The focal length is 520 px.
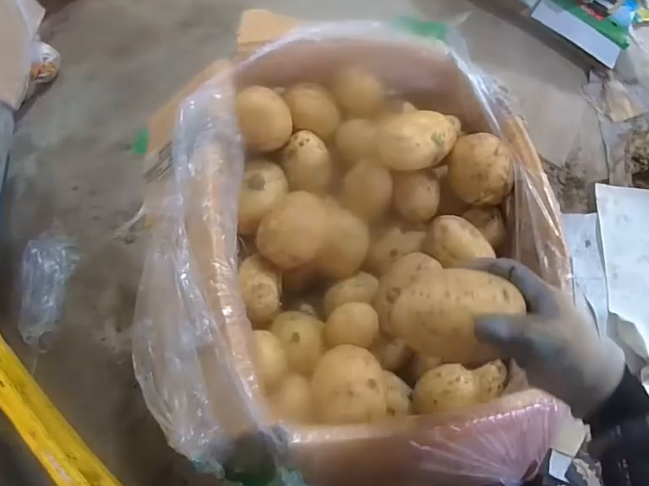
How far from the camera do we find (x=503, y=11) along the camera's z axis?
1.301m

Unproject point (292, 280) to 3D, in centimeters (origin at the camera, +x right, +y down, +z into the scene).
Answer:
(-4.0, 4.7, 65.5)

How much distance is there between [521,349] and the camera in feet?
1.127

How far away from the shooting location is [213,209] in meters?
0.499

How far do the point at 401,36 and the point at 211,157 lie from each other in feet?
1.017

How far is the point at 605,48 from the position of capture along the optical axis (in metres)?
1.334

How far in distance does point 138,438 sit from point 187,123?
49.9 cm

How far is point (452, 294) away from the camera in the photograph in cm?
35.5

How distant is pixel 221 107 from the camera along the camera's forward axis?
1.836ft

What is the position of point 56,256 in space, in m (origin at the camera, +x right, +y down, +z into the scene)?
(-0.453, 0.010, 0.800)

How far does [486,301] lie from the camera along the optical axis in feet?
1.148

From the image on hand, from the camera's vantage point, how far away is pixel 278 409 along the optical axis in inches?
21.05

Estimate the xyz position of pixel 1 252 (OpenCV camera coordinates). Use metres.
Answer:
(-0.584, -0.004, 0.814)

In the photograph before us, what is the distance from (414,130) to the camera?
57.7cm

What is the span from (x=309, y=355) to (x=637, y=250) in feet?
1.838

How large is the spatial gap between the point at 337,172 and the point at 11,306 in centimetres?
61.1
